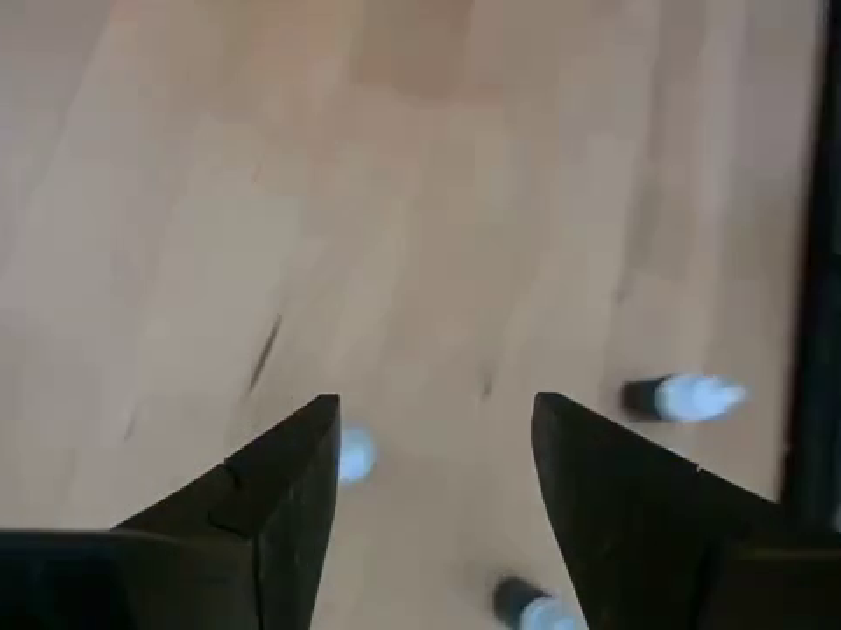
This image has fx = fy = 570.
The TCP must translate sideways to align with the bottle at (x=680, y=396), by ten centimetres right.
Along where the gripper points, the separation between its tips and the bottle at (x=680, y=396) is nine centimetres.
